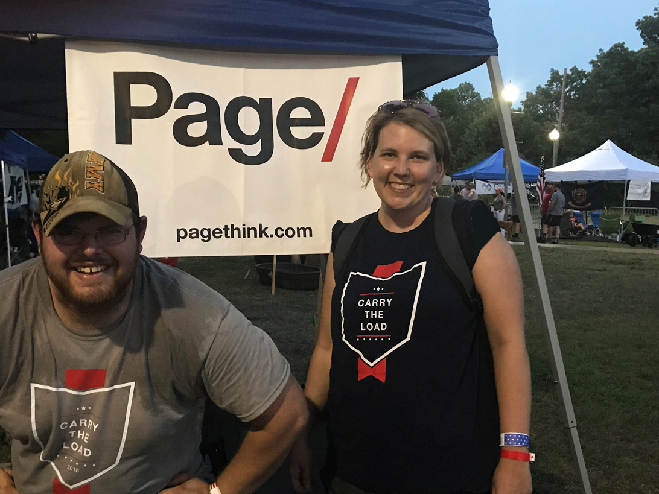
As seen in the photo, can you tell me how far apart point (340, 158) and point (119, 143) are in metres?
1.00

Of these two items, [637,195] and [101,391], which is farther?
[637,195]

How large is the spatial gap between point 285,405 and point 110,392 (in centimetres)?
46

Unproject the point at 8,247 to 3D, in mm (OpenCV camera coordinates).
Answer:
(-6115, 0, 9846)

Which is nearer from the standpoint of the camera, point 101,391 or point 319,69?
point 101,391

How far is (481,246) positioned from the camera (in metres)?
1.56

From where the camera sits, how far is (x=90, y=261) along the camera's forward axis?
1.32 meters

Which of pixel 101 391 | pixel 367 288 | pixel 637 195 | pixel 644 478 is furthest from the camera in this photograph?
pixel 637 195

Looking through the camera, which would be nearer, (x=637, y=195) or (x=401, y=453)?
(x=401, y=453)

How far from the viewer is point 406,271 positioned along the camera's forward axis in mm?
1595

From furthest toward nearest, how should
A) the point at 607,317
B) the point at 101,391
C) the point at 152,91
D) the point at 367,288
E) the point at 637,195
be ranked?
the point at 637,195
the point at 607,317
the point at 152,91
the point at 367,288
the point at 101,391

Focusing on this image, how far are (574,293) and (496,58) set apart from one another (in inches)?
322

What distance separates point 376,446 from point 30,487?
0.99m

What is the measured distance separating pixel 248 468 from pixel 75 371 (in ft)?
1.82

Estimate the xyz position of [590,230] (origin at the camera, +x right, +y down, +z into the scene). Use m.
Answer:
(9.63, -0.63, 20.48)

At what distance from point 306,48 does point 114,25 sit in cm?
80

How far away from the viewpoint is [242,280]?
10027 millimetres

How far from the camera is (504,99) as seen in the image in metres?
2.59

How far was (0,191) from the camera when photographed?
35.3 ft

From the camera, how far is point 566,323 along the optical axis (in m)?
7.64

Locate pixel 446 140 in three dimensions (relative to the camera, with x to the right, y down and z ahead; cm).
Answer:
(37, -34, 172)

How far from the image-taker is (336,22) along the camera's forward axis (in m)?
2.37

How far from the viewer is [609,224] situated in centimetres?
1939
